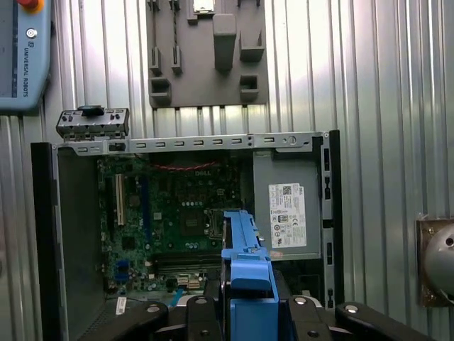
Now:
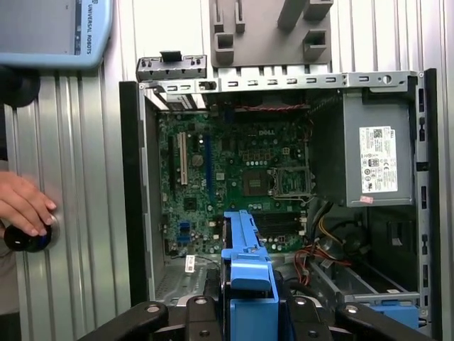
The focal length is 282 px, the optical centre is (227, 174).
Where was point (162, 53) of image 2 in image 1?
[81, 109]
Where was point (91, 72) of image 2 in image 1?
[31, 112]
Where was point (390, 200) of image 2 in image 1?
[299, 255]
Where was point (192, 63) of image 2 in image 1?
[112, 118]
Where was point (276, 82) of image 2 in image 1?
[183, 144]
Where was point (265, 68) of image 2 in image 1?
[204, 108]
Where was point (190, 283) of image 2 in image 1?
hidden
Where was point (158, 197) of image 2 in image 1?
[95, 238]
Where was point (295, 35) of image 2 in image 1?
[233, 76]
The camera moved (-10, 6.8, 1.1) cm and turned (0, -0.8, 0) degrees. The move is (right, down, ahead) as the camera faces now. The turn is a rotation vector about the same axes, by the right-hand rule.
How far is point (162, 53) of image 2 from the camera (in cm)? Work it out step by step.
In image 1: (81, 109)
Lens distortion: small
With the camera's turn undone = (81, 109) rotated by (0, 0.8, 0) degrees = (86, 109)
Shift in x = 86 − 162 = -76 px
Pixels from centre = 86 − 227 = -141 px
Depth = (focal length × move right − pixels from centre × move ahead) ÷ shift = (282 × (-10) − (-141) × 1.1) ÷ (-76) = (-2820 − (-155.1)) ÷ (-76) = -2664.9 ÷ (-76) = 35.1 cm
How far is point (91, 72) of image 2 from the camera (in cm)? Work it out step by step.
In image 1: (31, 112)
Lens distortion: small
With the camera's turn undone = (31, 112) rotated by (0, 0.8, 0) degrees = (37, 113)
Shift in x = 37 − 91 = -54 px
Pixels from centre = 37 − 227 = -190 px
Depth = (focal length × move right − pixels from centre × move ahead) ÷ shift = (282 × (-10) − (-190) × 1.1) ÷ (-54) = (-2820 − (-209)) ÷ (-54) = -2611 ÷ (-54) = 48.4 cm
